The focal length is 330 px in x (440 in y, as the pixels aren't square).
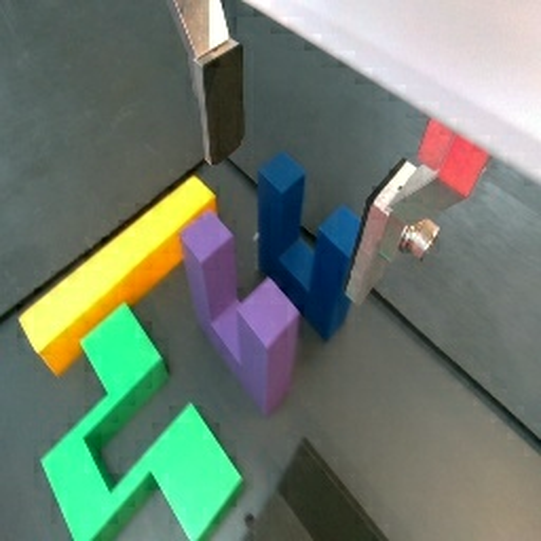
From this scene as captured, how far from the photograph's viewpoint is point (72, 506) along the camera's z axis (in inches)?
8.98

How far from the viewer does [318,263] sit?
275 mm

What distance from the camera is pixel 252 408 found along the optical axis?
29.3cm

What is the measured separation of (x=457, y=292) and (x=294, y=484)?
7.80 inches

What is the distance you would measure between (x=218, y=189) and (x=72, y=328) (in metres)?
0.21

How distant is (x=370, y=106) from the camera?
32.9 centimetres

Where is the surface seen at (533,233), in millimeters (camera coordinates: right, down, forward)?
(230, -25, 280)

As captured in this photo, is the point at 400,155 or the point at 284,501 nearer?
the point at 284,501

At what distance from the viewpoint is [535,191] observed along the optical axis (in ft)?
0.92

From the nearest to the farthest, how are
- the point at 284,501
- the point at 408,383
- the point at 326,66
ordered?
the point at 284,501, the point at 408,383, the point at 326,66

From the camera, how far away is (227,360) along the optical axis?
30.3 cm

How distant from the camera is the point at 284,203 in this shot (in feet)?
0.93

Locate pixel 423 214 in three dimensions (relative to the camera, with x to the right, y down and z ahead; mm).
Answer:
(47, -13, 98)

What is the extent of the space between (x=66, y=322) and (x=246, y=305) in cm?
17.4

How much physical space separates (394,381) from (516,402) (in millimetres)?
100

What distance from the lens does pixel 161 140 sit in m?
0.41

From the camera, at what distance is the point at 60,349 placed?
0.29 meters

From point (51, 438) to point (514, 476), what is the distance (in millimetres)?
386

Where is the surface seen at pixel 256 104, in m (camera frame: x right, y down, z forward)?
(-0.009, -0.159, 0.415)

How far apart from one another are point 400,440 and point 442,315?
3.86 inches

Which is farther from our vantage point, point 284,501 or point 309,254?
point 309,254

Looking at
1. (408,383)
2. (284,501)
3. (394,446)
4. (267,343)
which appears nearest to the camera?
(267,343)

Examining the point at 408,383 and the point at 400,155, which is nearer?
the point at 408,383
